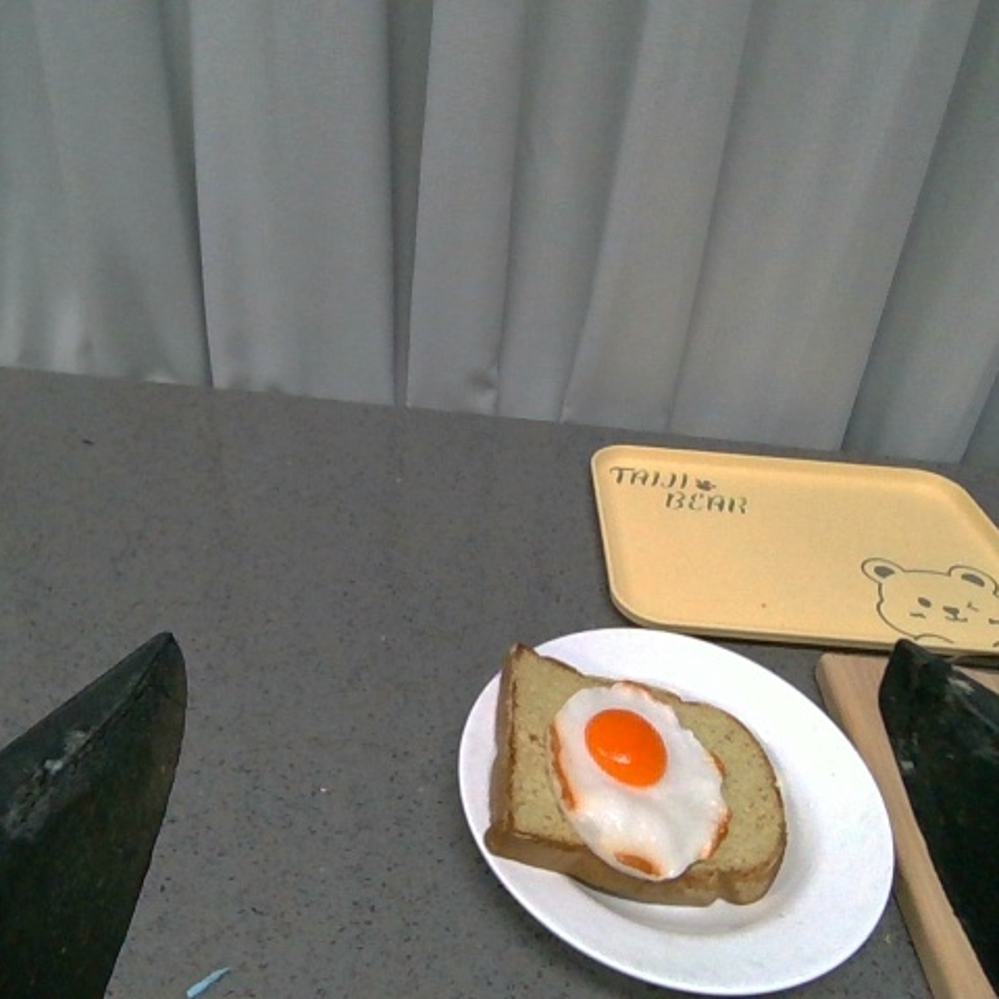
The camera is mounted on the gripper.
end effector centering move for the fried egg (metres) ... right: 0.070 and down: 0.215
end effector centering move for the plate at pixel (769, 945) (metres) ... right: 0.120 and down: 0.253
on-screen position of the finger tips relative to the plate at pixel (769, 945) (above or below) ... above
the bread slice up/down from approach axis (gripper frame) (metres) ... down: 0.224
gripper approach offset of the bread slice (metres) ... 0.160
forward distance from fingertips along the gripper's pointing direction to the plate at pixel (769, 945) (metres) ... 0.123
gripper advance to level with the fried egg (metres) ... 0.178
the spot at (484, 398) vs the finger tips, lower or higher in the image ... higher
